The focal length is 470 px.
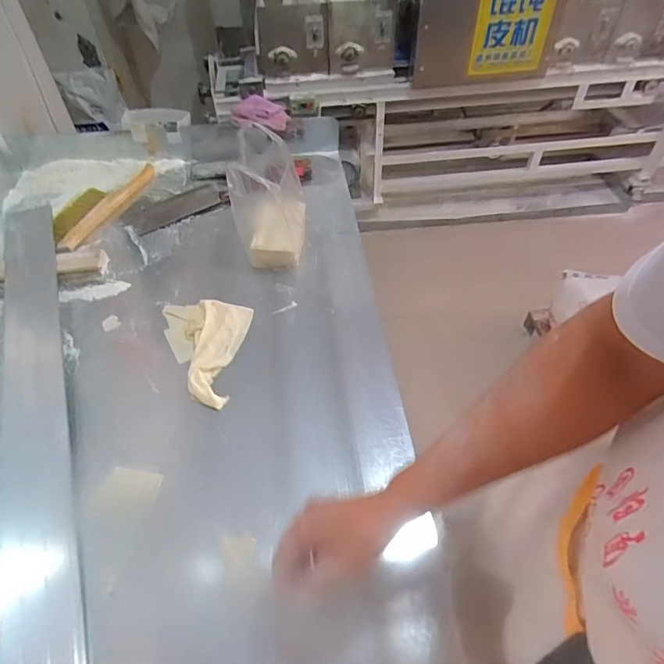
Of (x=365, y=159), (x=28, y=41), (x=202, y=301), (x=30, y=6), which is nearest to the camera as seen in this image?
(x=202, y=301)

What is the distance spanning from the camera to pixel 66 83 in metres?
1.932

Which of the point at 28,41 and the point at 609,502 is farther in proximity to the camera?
the point at 28,41

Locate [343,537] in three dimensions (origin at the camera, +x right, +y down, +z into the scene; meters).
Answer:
(0.011, 0.196, 0.446)

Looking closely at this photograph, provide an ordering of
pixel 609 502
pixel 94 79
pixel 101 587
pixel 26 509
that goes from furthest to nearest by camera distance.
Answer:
pixel 94 79 → pixel 26 509 → pixel 101 587 → pixel 609 502

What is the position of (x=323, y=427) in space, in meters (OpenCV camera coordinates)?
(-0.014, 0.149, 0.725)

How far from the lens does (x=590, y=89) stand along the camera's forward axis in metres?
2.227

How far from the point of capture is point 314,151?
1.259 meters

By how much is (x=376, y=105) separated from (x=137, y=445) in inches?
72.13

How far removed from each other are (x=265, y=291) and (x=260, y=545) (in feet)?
1.539

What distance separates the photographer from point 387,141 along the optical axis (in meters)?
2.566

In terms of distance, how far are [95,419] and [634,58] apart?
2.725m

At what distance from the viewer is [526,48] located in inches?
78.46

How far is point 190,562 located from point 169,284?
1.749 ft

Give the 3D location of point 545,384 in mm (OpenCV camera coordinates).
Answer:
(173, 43, 379)

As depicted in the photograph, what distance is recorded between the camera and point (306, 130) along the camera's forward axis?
3.971 feet

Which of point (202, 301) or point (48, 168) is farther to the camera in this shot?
point (48, 168)

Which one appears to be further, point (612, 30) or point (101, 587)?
point (612, 30)

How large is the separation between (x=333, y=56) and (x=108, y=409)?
1.598 m

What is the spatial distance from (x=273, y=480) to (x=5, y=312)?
0.613 m

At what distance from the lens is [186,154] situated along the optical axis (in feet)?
4.017

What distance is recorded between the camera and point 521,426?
392 millimetres

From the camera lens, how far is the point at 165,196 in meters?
1.140
